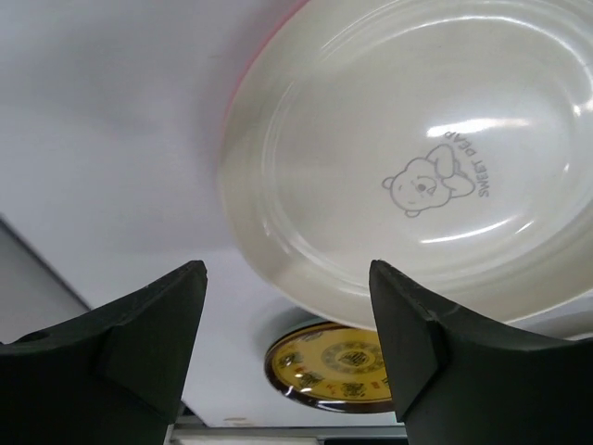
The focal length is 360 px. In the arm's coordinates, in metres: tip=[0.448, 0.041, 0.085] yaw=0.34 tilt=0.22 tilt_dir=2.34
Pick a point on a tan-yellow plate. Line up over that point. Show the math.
Tan-yellow plate: pixel (326, 365)
Spot straight below the gripper: (296, 199)
Offset right in the image: about 0.023 m
Offset up in the image: about -0.183 m
Image right, in the arm's axes = (cos(yaw), sin(yaw)) = (cos(0.34), sin(0.34)) = (0.943, 0.333)
Image up, in the arm's axes = (-sin(yaw), cos(yaw)) = (-0.333, 0.943)
Move = offset right * image right + offset up * image up = 0.023 * (0.943, 0.333) + (-0.183) * (-0.333, 0.943) = (0.083, -0.165) m
Goal = tip + move = (0.448, 0.041) + (0.083, -0.165) = (0.531, -0.124) m
Distance to move = sqrt(0.083^2 + (-0.165)^2) = 0.185 m
Lined up already (within 0.02 m)? 0.185 >= 0.02, so no
